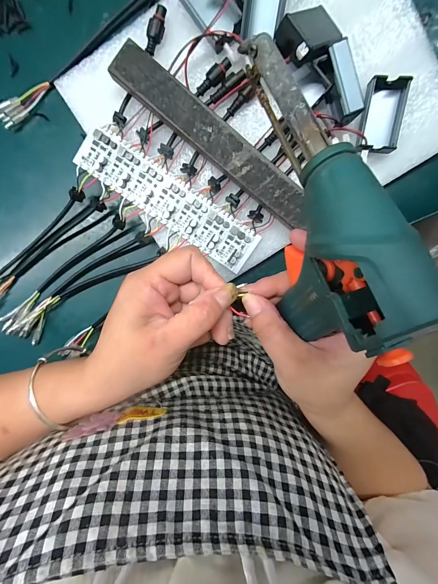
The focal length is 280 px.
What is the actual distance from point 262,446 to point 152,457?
74 mm

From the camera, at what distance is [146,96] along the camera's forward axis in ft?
0.718

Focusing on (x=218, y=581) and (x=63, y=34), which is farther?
(x=63, y=34)

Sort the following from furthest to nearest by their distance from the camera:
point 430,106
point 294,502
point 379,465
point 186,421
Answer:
point 379,465 > point 430,106 > point 186,421 > point 294,502

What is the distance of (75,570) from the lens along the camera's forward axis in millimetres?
128

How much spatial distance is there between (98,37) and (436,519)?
497 mm

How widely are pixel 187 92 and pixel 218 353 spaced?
0.829 ft

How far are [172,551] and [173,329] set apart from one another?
113mm

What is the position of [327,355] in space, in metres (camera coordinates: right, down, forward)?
(0.069, 0.040, 0.175)

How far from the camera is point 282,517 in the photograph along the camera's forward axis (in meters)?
0.160

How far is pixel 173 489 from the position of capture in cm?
16.6

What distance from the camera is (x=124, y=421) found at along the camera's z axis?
20.4cm

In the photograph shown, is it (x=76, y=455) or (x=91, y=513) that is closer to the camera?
(x=91, y=513)

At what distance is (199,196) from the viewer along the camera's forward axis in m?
0.247

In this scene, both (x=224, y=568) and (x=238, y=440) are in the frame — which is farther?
(x=238, y=440)

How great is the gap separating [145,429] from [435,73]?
0.353 m

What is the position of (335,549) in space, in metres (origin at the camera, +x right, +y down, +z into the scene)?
(0.067, 0.148, 0.159)

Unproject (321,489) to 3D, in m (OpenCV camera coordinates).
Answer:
(0.068, 0.132, 0.186)

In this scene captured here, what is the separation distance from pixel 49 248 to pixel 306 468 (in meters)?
0.292

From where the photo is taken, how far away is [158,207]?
0.248 m

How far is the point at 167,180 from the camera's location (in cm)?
24.4

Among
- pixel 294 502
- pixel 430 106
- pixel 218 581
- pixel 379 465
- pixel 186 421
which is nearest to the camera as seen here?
pixel 218 581

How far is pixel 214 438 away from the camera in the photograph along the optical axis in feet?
0.629
